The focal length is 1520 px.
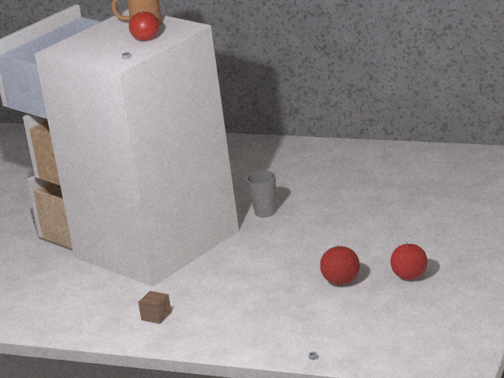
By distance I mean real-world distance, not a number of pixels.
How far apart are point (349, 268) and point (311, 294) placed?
0.098 m

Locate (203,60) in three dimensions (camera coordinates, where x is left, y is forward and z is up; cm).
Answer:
(10.3, 324.9, 27.5)

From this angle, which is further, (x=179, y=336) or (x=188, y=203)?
(x=188, y=203)

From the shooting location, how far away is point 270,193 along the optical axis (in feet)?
11.428

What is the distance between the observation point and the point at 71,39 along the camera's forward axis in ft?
10.727

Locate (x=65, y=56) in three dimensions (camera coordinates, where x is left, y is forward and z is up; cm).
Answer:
(39.0, 318.6, 27.8)

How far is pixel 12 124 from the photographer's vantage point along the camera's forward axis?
4.162 m

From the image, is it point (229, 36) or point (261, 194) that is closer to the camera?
point (261, 194)

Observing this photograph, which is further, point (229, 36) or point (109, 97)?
point (229, 36)

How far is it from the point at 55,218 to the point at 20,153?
570 millimetres

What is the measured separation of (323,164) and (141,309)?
0.763 m

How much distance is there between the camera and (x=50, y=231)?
3.497 meters

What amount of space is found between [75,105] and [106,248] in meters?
0.342

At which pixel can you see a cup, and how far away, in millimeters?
(262,192), 3474 millimeters

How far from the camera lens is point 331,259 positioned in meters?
3.168

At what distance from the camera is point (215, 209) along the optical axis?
338.8 centimetres

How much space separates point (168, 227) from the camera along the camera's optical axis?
3.285m

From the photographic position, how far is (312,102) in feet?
12.546
